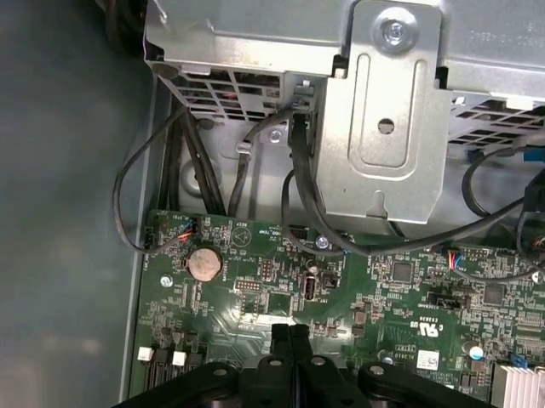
Question: the depth at the motherboard located at [400, 289] in mm? Digits only.
Answer: 209

Question: distance camera the metal drive cage located at [383, 127]
Use mm. Digits only.
Answer: 130

Question: Between the metal drive cage located at [383, 127] and the motherboard located at [400, 289], how far is it in mm? Digits only.
Answer: 120

Question: Is pixel [471, 36] or is the round coin battery located at [204, 263] the farther one from the camera?
Answer: round coin battery located at [204, 263]

Question: Determine the distance from the round coin battery located at [204, 263] to pixel [135, 70]. Use mm. Digits only.
Answer: 116

Question: For the log: distance between pixel [180, 377] and pixel [106, 144] in mm? Digits only.
Answer: 112

Question: Distance, pixel [265, 343] to pixel [262, 216] in mm? Digits only.
Answer: 81

